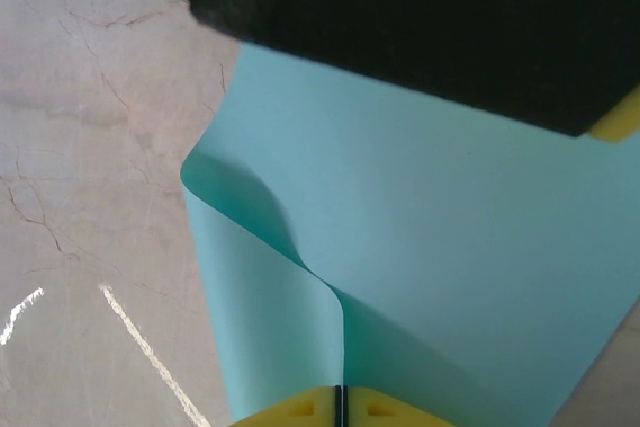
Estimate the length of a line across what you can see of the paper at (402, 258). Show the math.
Actual span ≈ 9.5 cm
Endpoints: (192, 223), (636, 297)
Apparent span = √((636 - 192)² + (297 - 223)²) = 450 px
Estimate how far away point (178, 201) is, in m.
0.114
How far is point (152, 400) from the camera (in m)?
0.121
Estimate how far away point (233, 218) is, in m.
0.105
